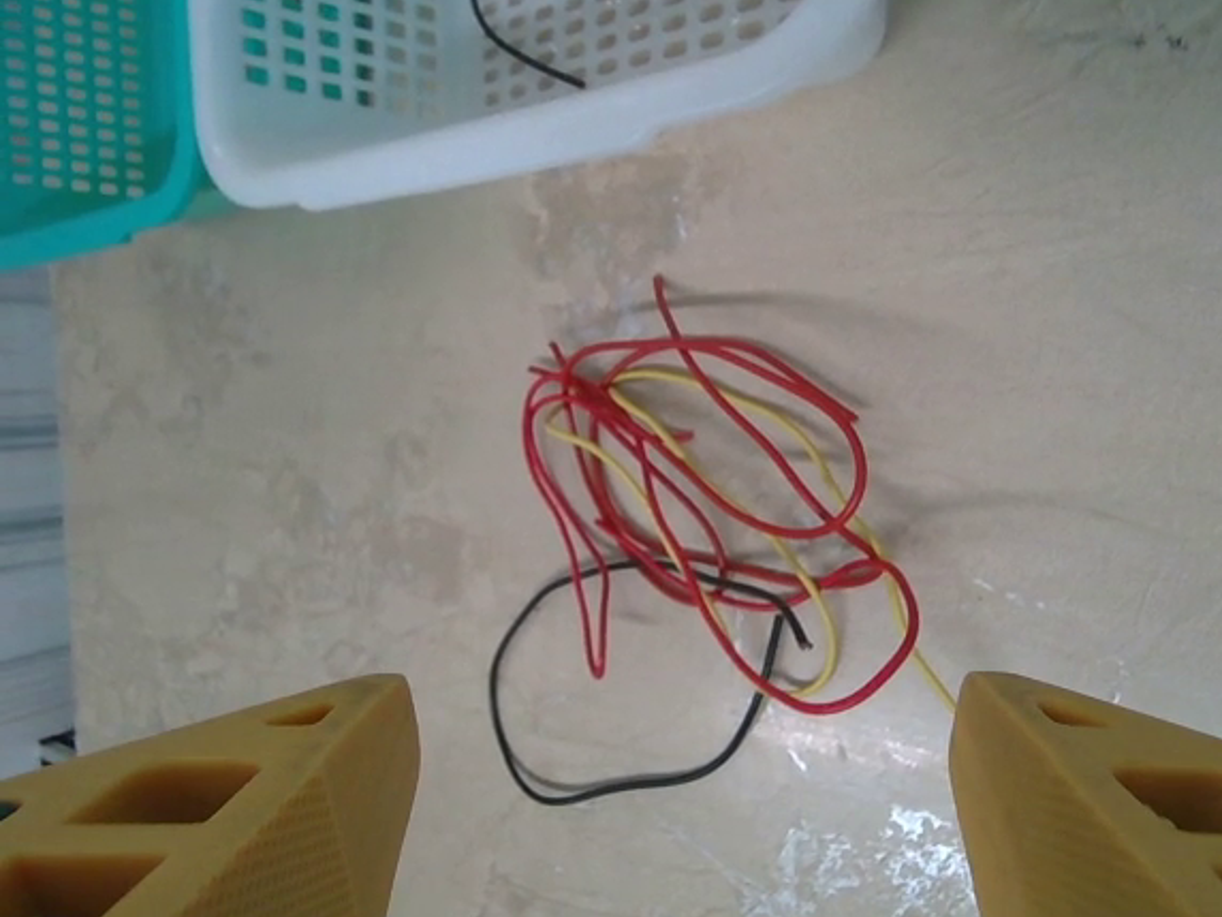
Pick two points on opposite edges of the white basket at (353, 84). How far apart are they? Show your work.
Physical size ≈ 24.2 cm
Opposite edges: (193, 55), (872, 55)
Size in the image = 872 − 193 = 679 px
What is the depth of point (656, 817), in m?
0.341
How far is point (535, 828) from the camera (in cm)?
37.9
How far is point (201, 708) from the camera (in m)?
0.534
